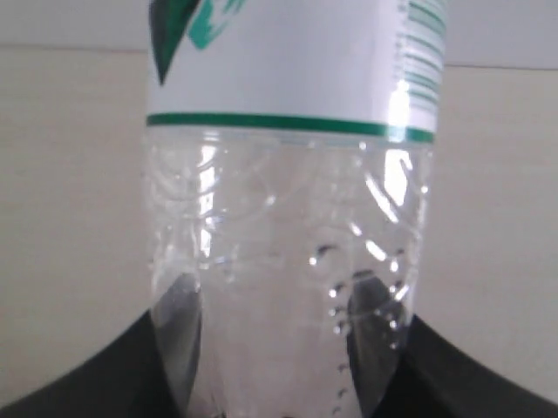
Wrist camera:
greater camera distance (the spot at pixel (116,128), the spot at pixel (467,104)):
The spot at pixel (467,104)
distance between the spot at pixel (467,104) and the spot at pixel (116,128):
14.7 in
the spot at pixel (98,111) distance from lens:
16.4 in
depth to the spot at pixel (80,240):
15.0 in
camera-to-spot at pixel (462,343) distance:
15.9 in
